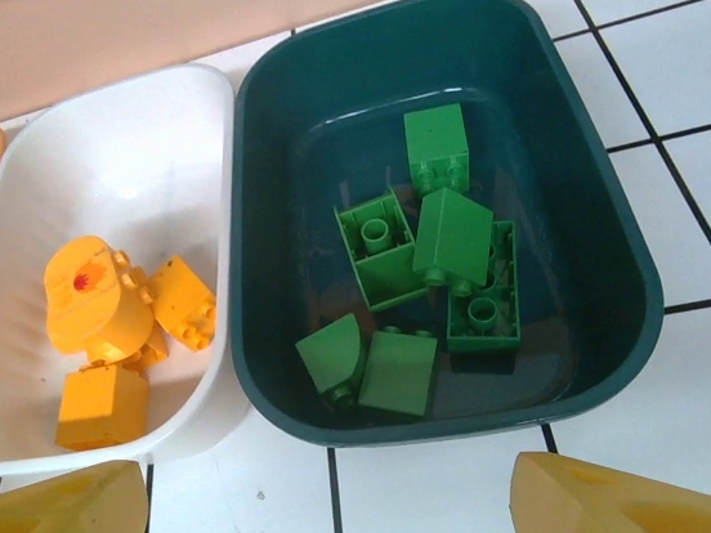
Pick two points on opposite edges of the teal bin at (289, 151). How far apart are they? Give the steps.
True size ~ 16.5 cm
Opposite edges: (232, 242), (622, 192)
Size in the image = sqrt((622 - 232)**2 + (242 - 192)**2) = 393 px
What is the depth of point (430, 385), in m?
0.235
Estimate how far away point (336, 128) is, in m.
0.340
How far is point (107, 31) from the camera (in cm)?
40.4
